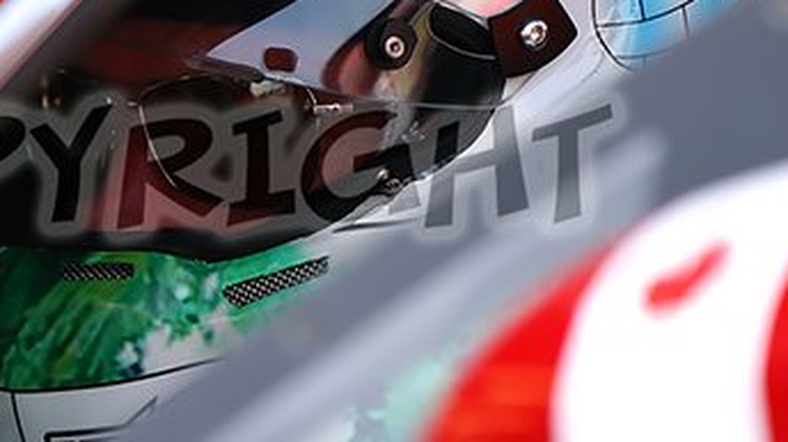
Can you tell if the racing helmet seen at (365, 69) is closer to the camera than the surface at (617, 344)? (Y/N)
N
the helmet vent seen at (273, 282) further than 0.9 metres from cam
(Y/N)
N
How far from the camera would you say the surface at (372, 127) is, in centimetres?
67.5 centimetres, roughly.
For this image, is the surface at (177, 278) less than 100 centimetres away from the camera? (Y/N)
Y
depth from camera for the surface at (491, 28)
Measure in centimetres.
Close to 68.1 centimetres.
